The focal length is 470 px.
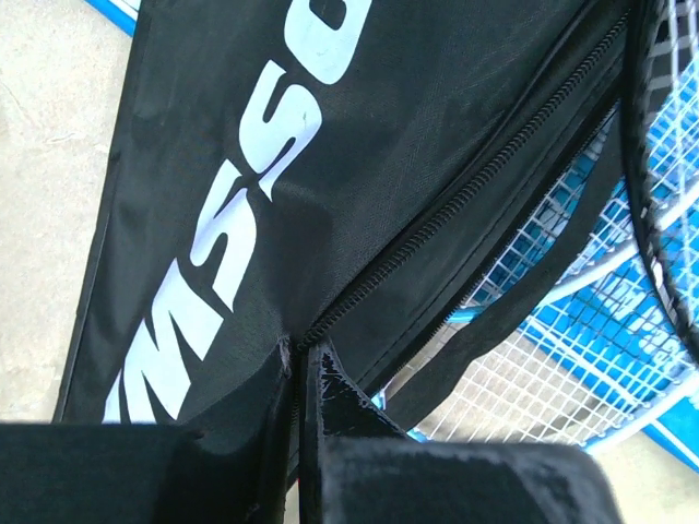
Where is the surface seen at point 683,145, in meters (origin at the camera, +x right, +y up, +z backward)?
(0.151, 0.052, -0.216)

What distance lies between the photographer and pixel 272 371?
0.111 meters

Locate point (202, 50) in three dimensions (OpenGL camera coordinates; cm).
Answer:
(-6.5, 9.3, -20.6)

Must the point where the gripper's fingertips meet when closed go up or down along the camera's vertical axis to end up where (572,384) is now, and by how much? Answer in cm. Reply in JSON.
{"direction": "down", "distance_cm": 4.0}

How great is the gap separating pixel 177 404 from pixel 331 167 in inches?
4.92

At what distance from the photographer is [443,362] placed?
0.241m

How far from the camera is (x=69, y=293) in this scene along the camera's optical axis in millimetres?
230

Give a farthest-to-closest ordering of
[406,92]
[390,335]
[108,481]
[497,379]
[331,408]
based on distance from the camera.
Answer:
[497,379], [390,335], [406,92], [331,408], [108,481]

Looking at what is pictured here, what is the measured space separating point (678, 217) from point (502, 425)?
0.138 m

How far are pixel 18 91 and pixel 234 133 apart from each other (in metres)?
0.103

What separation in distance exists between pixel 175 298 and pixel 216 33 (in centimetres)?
11.9

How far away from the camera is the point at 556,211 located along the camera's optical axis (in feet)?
0.747

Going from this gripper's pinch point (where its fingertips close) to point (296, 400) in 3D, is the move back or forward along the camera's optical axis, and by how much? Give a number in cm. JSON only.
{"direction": "back", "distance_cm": 4.9}

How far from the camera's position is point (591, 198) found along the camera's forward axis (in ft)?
0.733

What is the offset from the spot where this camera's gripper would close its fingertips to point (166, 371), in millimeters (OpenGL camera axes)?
(-72, -24, -65)

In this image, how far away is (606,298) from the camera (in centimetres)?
24.0

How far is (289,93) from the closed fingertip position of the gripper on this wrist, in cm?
11.0

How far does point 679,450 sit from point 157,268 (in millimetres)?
293

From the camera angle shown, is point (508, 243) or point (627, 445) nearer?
point (508, 243)

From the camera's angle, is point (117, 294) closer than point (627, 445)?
Yes

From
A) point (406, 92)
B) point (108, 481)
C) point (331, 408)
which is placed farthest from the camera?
point (406, 92)

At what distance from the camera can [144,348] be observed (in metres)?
0.223

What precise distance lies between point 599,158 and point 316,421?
0.200m

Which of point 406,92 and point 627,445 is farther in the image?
point 627,445

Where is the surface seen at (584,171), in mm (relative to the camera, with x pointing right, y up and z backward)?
(110, 42, -224)

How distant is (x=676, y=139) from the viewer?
0.215 m

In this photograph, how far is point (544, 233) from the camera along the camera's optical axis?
23.0 cm
